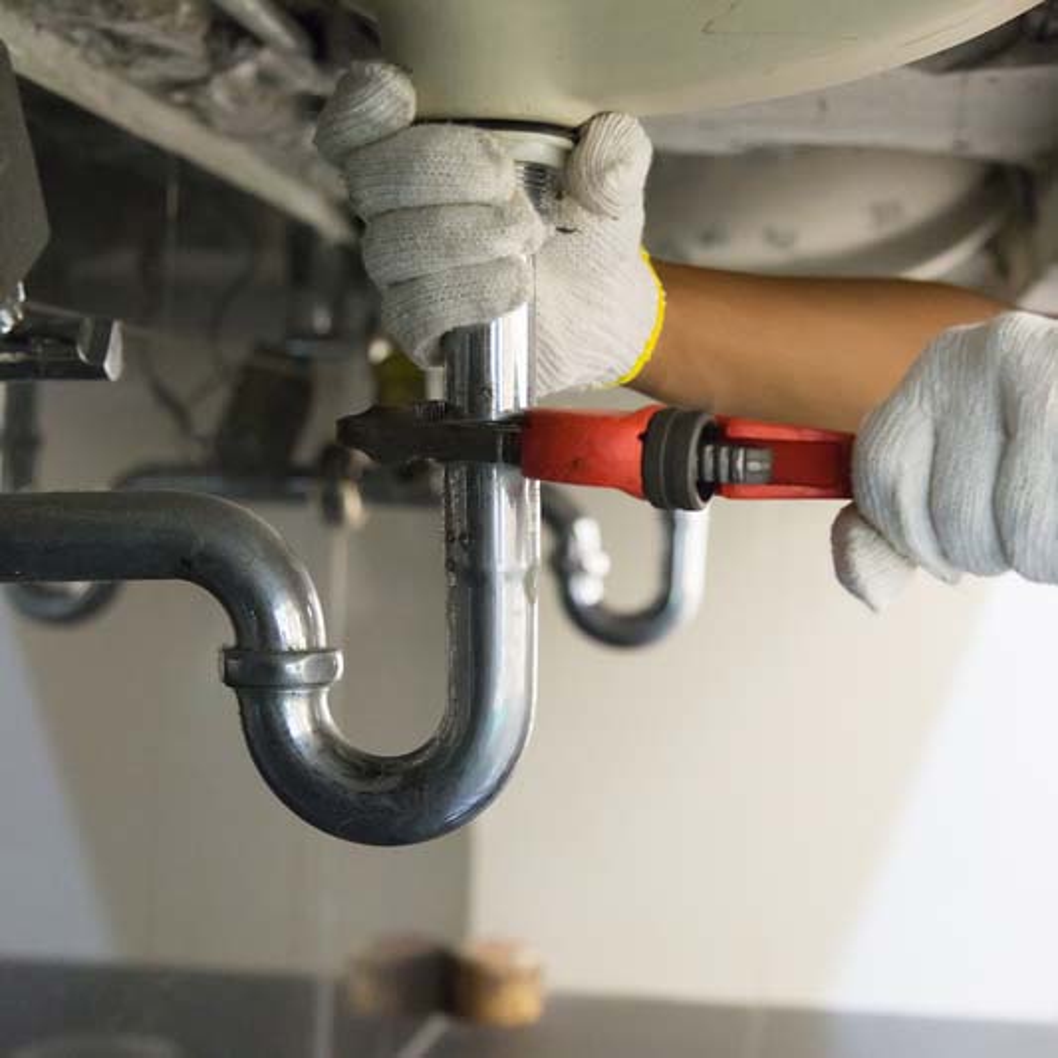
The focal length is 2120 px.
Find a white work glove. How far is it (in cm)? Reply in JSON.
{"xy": [495, 233], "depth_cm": 80.0}
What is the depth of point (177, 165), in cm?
128.6
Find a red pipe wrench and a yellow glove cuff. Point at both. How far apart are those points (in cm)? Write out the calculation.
Red pipe wrench: pixel (620, 449), depth ≈ 78.1 cm
Yellow glove cuff: pixel (654, 330), depth ≈ 96.2 cm
Gap in the image plane ≈ 6.5 cm
Depth gap = 96.2 - 78.1 = 18.1 cm
Distance = sqrt(gap in the image plane^2 + depth gap^2) = sqrt(6.5^2 + 18.1^2) = 19.2 cm
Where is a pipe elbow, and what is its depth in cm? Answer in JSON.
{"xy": [366, 777], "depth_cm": 81.5}
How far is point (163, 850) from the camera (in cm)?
131.8
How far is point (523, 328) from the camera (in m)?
0.833
